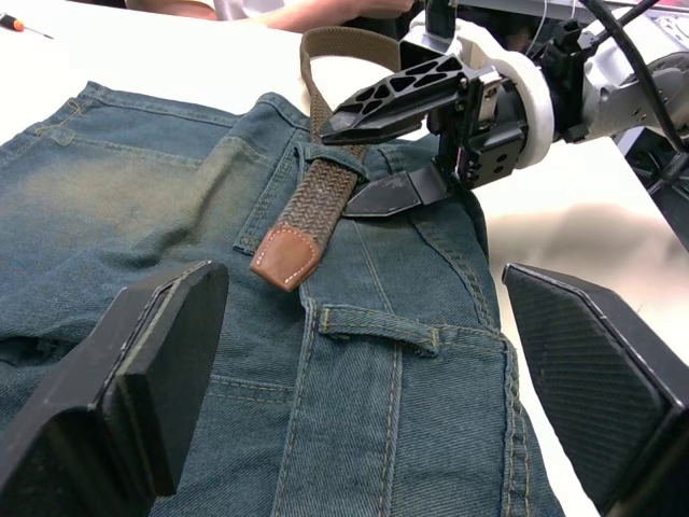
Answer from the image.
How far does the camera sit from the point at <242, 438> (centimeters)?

approximately 17.8 cm

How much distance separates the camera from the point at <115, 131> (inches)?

approximately 13.3 in

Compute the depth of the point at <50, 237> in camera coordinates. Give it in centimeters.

approximately 25.4 cm

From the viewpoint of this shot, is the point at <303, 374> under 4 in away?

no

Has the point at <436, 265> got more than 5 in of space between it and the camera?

yes

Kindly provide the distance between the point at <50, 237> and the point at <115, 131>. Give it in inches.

approximately 4.8 in

